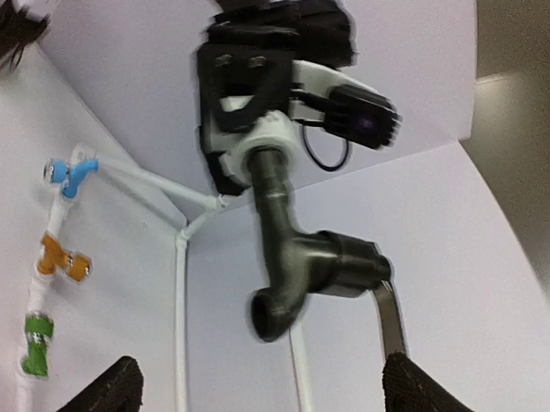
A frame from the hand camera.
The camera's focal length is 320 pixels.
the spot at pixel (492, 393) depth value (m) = 0.495
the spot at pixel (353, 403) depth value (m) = 0.595
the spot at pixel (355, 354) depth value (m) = 0.663
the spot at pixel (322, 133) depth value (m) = 0.853
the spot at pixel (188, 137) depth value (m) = 0.797
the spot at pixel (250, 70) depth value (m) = 0.184
